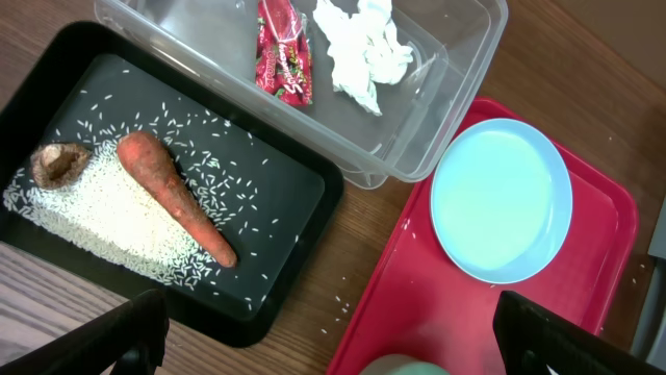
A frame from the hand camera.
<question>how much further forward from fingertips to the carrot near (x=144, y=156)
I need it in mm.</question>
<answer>192 mm in the pointing direction.</answer>
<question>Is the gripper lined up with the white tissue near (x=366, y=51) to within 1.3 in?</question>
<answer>No</answer>
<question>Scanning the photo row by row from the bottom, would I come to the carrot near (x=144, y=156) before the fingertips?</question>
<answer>No.</answer>
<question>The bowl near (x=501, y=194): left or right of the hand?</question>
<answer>Should be right.</answer>
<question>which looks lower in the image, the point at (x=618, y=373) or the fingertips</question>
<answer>The point at (x=618, y=373) is lower in the image.</answer>
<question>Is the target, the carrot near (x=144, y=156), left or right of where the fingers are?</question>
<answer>Left!</answer>
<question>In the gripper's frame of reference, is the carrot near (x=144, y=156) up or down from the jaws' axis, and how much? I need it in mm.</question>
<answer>For the arm to point straight at the carrot near (x=144, y=156), its up/down shift in gripper coordinates is 27 mm down.</answer>
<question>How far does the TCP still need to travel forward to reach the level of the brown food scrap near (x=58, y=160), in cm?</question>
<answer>18.6 cm more.</answer>
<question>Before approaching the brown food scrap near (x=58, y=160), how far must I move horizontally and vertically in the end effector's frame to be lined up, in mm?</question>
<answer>It's 227 mm to the left and 29 mm down.</answer>
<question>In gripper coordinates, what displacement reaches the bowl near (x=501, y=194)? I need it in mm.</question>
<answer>The fingertips will meet the bowl near (x=501, y=194) after a gripper-frame move of 196 mm to the right, 107 mm down and 281 mm forward.</answer>
